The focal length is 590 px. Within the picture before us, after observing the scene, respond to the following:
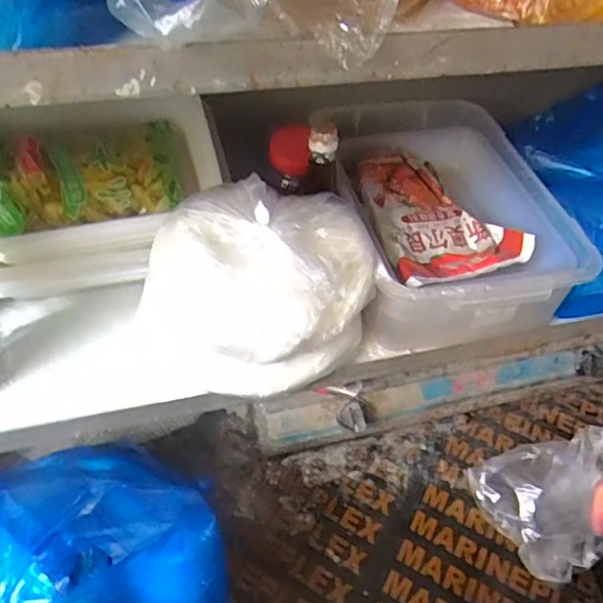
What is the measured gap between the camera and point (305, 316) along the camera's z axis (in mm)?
607

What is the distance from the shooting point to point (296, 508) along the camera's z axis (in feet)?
2.799

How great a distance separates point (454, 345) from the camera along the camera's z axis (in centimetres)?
76.1

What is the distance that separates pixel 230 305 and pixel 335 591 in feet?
1.430

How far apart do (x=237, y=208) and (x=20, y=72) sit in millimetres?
276

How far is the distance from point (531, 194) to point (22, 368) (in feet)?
2.364

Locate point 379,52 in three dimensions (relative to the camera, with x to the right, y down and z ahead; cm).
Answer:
(5.5, -17.6, 41.6)

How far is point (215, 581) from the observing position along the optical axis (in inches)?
23.38

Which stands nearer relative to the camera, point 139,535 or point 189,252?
point 139,535

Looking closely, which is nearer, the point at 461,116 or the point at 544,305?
the point at 544,305

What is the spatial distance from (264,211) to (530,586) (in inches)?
24.51

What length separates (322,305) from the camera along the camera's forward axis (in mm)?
607

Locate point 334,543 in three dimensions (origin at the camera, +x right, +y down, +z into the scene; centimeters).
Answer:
(4.5, 33.7, 82.0)

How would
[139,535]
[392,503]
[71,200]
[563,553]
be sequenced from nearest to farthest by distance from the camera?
[139,535], [71,200], [563,553], [392,503]

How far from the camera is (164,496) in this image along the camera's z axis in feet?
2.100

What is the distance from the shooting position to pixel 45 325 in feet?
2.538

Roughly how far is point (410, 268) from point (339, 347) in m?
0.127

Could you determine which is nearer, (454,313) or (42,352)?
(454,313)

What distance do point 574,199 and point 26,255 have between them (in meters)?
0.671

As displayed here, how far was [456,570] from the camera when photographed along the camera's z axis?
2.643 feet

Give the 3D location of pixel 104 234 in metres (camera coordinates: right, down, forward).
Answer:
(-0.230, -0.078, 0.690)

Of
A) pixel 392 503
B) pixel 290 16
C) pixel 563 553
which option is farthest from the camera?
pixel 392 503

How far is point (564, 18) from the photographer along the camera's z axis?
0.478m
